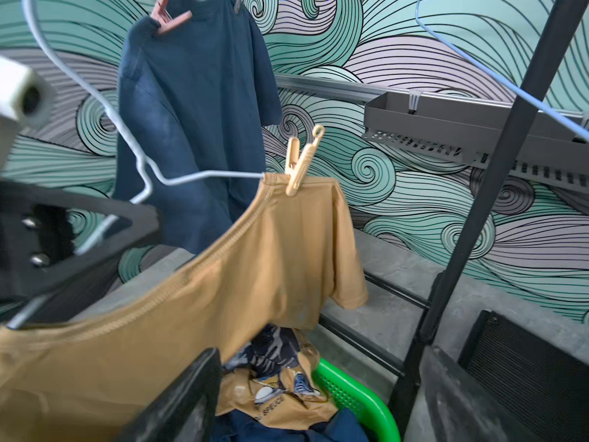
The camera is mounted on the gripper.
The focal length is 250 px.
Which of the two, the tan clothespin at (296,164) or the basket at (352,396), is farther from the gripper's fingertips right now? The basket
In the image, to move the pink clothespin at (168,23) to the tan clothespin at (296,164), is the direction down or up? Down
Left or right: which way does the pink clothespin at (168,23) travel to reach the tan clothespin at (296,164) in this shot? Right
